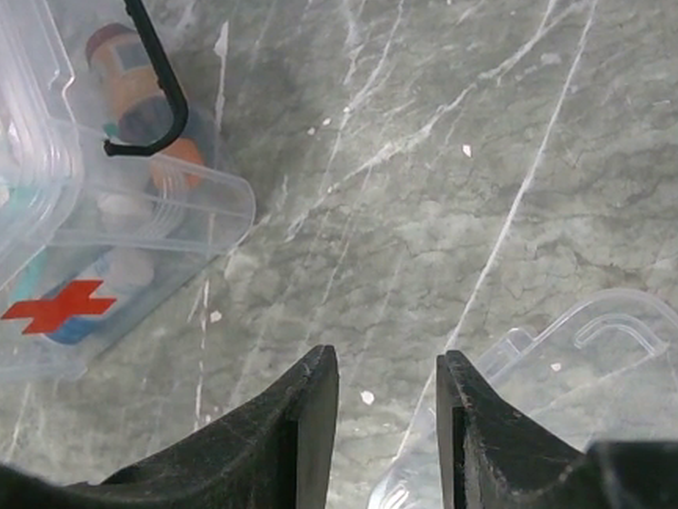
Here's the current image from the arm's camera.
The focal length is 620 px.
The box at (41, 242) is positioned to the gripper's left.
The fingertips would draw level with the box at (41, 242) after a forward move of 9.2 cm.
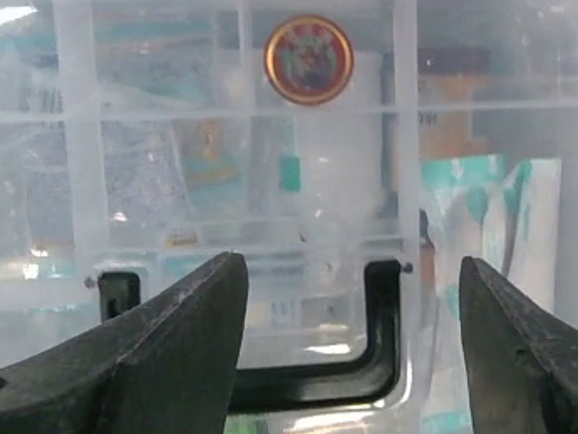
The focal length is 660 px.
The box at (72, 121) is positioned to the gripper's left.
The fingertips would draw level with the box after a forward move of 3.7 cm.
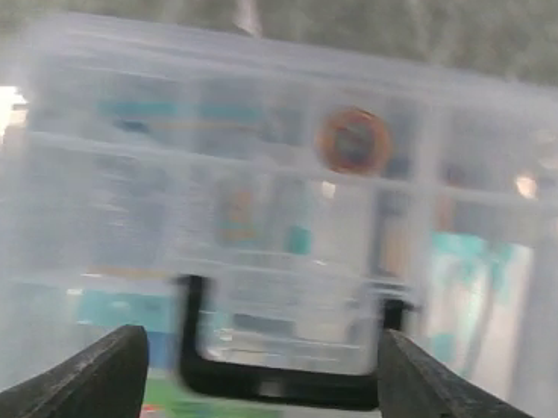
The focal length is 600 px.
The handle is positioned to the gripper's left.
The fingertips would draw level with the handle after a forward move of 2.0 cm.
